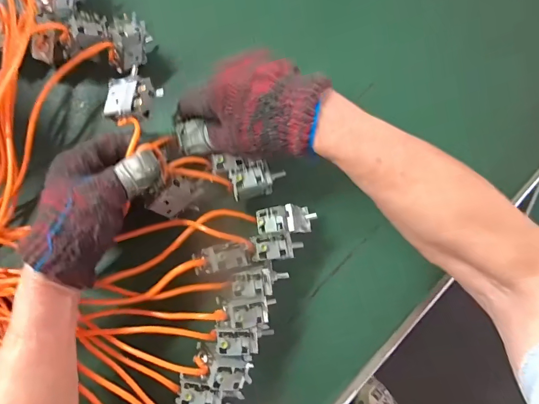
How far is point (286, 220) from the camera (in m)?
0.36
